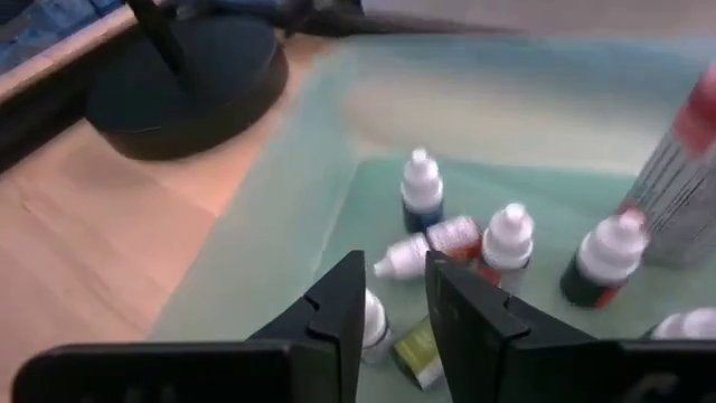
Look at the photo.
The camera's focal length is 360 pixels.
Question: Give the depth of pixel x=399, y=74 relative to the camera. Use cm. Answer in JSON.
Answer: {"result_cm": 26.5}

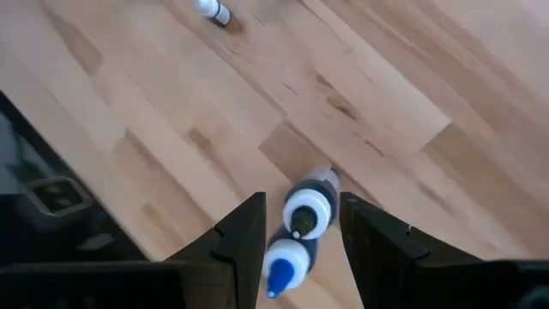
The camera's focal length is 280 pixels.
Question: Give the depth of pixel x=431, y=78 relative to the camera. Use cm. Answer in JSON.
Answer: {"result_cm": 21.8}

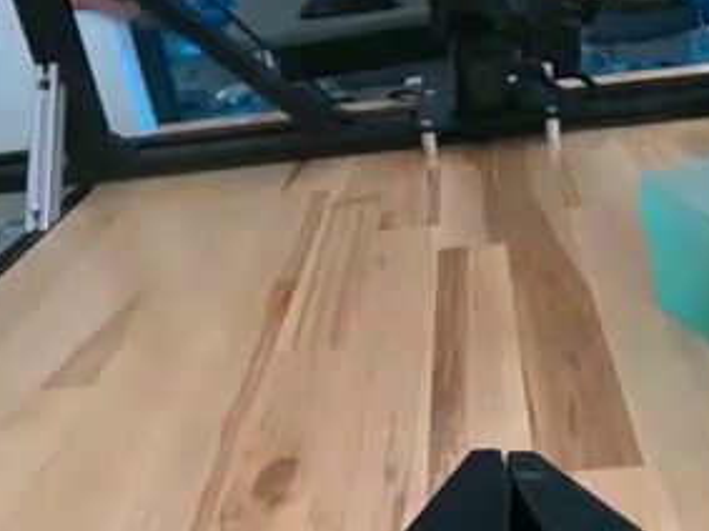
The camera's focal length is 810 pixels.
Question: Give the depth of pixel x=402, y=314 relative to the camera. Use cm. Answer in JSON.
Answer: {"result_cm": 43.9}

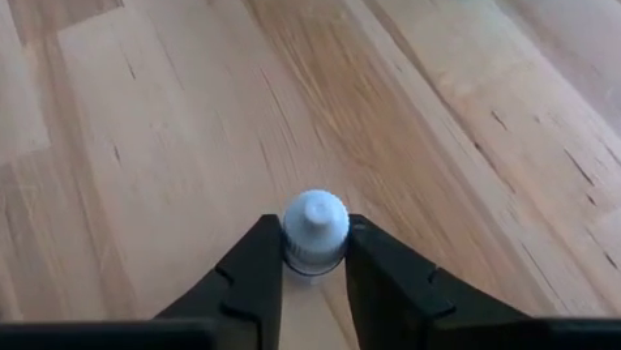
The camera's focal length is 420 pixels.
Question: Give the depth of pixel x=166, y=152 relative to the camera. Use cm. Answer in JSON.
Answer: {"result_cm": 14.3}

